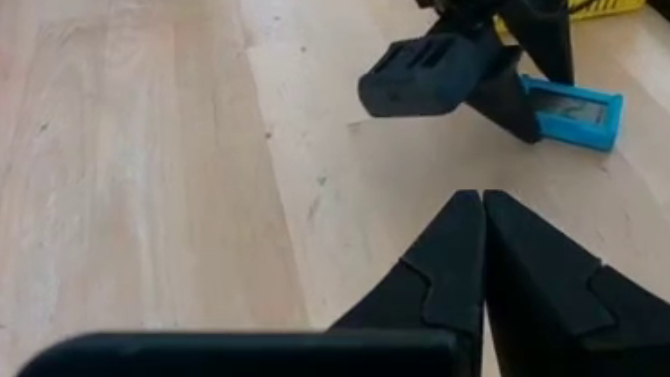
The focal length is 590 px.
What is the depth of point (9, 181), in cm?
31.5
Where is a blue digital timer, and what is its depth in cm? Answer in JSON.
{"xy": [577, 112], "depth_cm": 33.8}
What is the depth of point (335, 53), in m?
0.404
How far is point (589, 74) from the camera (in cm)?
38.8
